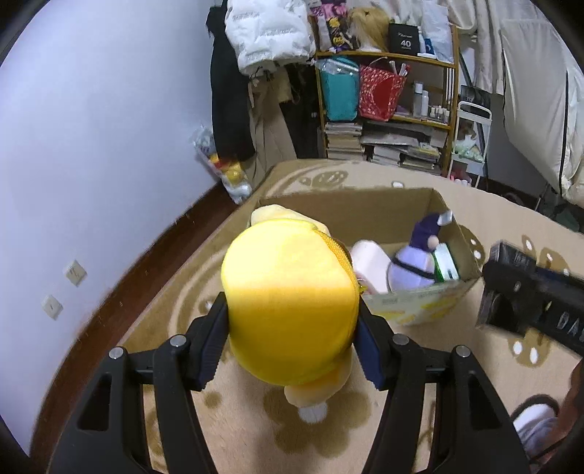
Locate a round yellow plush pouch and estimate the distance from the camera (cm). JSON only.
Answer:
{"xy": [288, 299], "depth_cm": 9.5}

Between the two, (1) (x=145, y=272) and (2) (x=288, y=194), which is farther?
(1) (x=145, y=272)

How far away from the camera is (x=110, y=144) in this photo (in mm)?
663

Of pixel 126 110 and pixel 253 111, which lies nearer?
pixel 126 110

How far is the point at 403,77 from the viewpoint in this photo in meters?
0.699

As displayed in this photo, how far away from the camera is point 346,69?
0.782m

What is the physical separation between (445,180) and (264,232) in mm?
573

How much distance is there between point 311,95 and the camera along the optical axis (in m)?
1.042

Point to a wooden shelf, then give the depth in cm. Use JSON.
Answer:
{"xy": [419, 121], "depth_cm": 84.5}

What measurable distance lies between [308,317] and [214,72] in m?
1.137

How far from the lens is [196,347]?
70 millimetres

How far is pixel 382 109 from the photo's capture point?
0.836 meters

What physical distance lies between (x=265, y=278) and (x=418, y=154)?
1203 mm

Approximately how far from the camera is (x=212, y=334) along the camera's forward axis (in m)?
0.080

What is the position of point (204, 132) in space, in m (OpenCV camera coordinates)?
(-0.436, -0.548, 1.015)

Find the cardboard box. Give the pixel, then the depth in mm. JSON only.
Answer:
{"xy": [431, 303], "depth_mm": 194}

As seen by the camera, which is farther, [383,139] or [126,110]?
[383,139]

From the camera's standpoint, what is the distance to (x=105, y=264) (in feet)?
2.526

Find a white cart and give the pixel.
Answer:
(471,139)

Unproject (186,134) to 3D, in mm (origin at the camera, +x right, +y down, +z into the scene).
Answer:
(-532, -540, 996)

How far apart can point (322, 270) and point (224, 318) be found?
5.0cm
